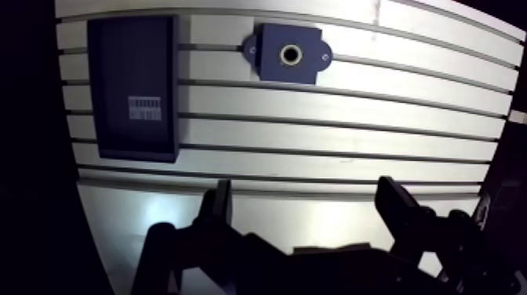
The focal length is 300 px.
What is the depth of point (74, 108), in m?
0.42
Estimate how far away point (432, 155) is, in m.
0.46
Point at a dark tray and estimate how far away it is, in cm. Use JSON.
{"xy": [132, 62], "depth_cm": 38.4}
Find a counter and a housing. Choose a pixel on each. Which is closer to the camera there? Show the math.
Counter: at (329, 133), depth ~ 44.4 cm
Housing: at (267, 60), depth ~ 36.9 cm
Comparison: 36.9 < 44.4
Answer: housing
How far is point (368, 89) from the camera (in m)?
0.41
